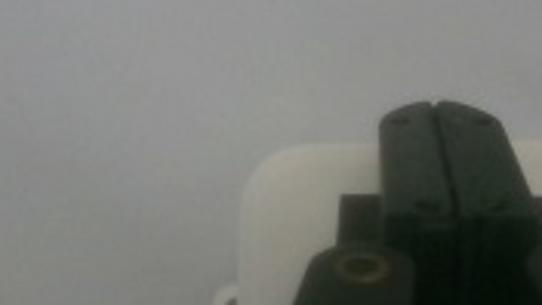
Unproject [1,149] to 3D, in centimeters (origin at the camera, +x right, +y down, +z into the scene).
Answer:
(-5.8, -0.1, 15.7)

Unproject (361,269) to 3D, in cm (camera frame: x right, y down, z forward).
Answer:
(1.0, 1.3, 7.4)

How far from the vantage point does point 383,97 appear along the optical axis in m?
0.147

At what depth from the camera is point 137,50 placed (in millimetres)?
156

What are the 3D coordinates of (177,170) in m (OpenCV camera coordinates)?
(-0.020, 0.004, 0.150)

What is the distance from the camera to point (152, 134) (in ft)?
0.500

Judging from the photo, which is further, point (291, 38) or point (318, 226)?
point (291, 38)

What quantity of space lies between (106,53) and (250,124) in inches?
1.45

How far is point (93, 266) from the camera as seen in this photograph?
0.491ft

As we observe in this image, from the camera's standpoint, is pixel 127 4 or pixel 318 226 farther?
pixel 127 4

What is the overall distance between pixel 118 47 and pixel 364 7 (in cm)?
5.6

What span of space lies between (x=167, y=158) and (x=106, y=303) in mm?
32

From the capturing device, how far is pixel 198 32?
0.507ft

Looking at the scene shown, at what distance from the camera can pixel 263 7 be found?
0.503 ft

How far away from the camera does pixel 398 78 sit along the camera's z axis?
5.78 inches

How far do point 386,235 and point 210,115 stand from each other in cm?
7.9

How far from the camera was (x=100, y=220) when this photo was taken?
151 mm

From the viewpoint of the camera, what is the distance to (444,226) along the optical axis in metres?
0.077

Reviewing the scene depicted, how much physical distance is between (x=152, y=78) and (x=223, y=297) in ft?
0.167

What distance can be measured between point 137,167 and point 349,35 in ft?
0.180
